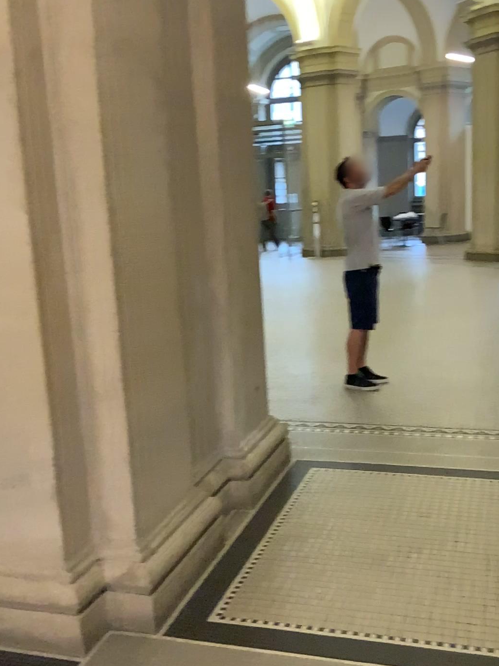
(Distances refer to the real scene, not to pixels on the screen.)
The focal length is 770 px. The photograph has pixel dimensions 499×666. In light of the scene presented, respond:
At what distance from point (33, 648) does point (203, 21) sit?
8.76 ft

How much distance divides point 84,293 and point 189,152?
3.56ft

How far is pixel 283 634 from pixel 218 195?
6.46 feet

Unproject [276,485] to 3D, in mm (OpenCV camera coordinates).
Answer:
(138, 793, 3996)

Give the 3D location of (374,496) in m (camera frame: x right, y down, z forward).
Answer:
(0.61, 0.80, 3.75)

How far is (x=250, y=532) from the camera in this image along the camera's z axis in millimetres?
3441

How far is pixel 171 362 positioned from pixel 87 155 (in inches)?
34.9

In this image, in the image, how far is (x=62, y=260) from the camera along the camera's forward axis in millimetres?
2632

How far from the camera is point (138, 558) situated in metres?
2.81

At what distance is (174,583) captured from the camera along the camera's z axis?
295cm

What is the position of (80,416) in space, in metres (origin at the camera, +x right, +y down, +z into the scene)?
(-0.59, 0.29, 2.69)

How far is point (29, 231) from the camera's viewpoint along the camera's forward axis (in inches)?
97.5

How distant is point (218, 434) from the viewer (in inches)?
144

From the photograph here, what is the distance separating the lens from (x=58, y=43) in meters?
2.53

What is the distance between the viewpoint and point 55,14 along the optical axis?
2.52 meters

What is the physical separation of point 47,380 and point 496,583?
1.80 meters

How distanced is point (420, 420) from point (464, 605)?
84.7 inches

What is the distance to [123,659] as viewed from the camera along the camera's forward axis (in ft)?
8.37
